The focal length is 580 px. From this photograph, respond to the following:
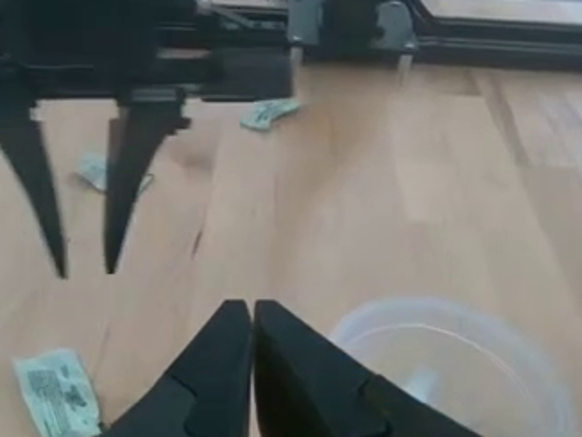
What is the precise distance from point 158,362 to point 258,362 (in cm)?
22.9

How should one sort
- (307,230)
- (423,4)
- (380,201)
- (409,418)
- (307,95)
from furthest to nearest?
1. (423,4)
2. (307,95)
3. (380,201)
4. (307,230)
5. (409,418)

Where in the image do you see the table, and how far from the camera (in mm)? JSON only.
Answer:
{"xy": [85, 265], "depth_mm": 358}

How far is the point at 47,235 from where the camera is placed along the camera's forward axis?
24.0cm

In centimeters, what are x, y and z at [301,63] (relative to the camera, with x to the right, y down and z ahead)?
(0.9, -15.5, 59.7)

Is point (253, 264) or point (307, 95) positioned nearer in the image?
point (253, 264)

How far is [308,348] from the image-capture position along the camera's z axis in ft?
0.28

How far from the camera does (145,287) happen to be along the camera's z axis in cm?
35.1

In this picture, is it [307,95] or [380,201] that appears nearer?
[380,201]

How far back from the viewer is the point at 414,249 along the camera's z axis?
0.41 metres

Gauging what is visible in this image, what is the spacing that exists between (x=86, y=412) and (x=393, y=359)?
158 mm

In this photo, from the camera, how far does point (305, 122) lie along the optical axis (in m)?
0.51

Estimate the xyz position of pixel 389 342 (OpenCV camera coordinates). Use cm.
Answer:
(4.8, 6.3, 30.1)

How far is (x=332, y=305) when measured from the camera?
0.36 meters

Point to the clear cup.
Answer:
[457,366]

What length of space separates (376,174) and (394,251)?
0.278ft

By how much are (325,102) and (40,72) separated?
1.159 feet

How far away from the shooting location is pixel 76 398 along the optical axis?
283mm

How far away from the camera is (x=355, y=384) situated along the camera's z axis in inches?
2.91
